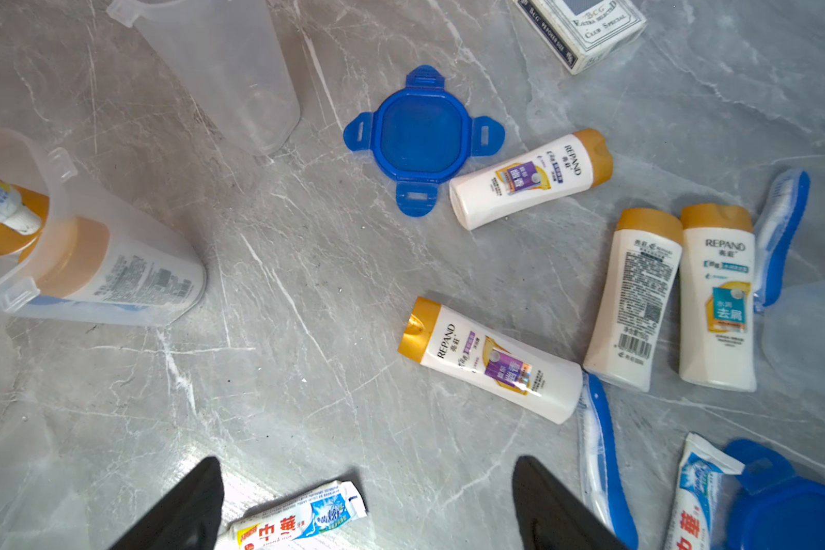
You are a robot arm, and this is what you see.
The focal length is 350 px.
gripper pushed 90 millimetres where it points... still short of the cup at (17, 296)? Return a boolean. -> False
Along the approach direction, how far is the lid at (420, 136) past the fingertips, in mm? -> About 250 millimetres, forward only.
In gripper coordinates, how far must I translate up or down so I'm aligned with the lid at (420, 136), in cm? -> Move the gripper 5.6 centimetres up.
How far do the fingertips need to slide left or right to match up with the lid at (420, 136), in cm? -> It comes to 4.3 centimetres right.
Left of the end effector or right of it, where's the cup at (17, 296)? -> Left, as far as I can tell.
